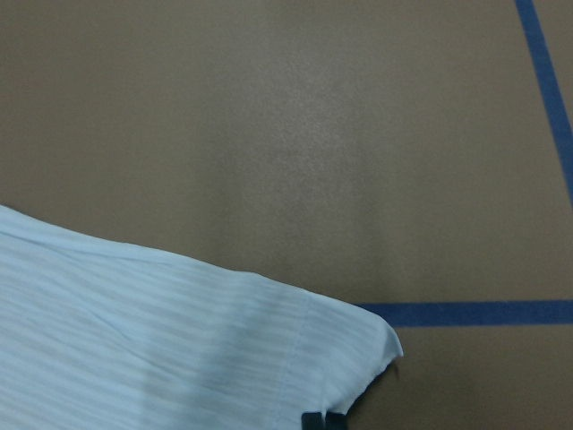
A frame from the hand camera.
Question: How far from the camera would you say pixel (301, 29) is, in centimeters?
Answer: Close to 23 centimeters.

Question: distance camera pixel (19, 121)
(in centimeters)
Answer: Its depth is about 22 centimeters.

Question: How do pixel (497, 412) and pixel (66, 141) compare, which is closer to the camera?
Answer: Pixel (497, 412) is closest.

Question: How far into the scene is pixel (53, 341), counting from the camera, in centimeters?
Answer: 17 centimeters, roughly.

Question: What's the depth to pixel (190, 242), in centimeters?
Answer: I'd say 19 centimeters.

